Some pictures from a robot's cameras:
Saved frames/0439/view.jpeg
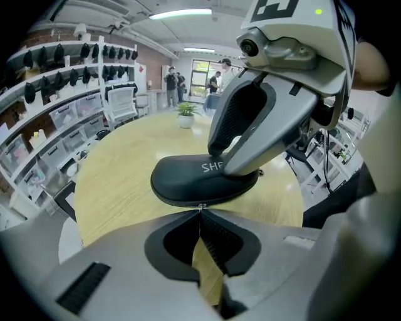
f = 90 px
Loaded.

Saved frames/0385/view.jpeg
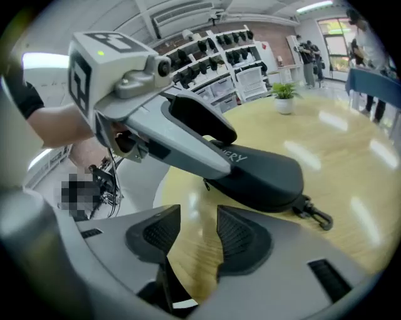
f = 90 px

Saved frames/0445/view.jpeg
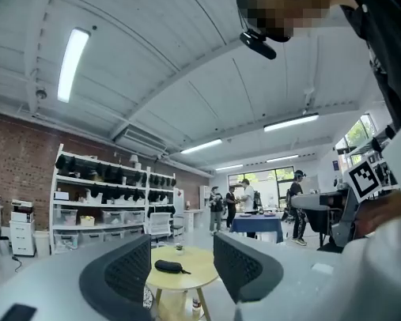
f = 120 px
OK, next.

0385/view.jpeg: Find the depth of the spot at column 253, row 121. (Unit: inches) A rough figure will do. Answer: 9 inches
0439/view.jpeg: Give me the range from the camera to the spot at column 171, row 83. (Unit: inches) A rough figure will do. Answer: 139 inches
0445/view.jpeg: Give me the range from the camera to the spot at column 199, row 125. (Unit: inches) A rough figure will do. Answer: 117 inches
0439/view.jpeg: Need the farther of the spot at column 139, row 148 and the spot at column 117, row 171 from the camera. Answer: The spot at column 139, row 148
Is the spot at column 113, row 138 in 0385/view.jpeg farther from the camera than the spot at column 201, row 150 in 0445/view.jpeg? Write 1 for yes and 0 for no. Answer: 0
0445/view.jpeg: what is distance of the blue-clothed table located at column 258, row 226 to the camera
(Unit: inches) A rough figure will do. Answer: 72 inches
